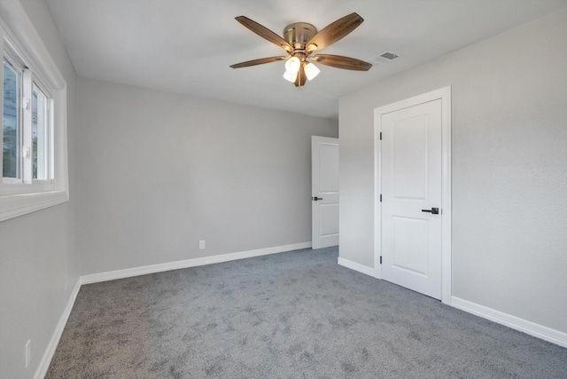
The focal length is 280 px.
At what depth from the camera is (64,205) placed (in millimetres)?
2480

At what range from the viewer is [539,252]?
2146 mm

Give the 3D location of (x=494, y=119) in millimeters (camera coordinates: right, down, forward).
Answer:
(1801, -596, 2393)

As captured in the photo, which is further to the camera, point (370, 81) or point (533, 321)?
point (370, 81)

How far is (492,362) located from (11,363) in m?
2.70

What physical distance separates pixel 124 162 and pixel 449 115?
12.2 ft

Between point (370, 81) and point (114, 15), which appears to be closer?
point (114, 15)

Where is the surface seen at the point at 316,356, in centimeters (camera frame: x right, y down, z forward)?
(23, 114, 191)

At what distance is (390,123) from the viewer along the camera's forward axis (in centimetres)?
328

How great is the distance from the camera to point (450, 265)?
2.71 m

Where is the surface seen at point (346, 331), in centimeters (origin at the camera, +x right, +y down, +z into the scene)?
(50, 113, 223)

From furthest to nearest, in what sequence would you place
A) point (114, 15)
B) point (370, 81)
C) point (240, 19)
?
point (370, 81)
point (114, 15)
point (240, 19)

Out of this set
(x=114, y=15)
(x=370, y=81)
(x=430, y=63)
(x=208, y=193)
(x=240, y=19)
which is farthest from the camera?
(x=208, y=193)

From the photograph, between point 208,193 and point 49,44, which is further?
point 208,193

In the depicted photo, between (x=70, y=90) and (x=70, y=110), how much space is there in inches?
7.7

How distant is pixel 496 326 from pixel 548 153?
4.67ft

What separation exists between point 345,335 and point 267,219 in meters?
2.66

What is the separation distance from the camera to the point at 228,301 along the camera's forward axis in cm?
281

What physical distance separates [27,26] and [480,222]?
3462mm

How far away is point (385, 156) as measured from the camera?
10.9 ft

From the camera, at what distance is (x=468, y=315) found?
98.4 inches

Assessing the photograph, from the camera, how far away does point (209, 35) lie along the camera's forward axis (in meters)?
2.35

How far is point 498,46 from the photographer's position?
236 cm
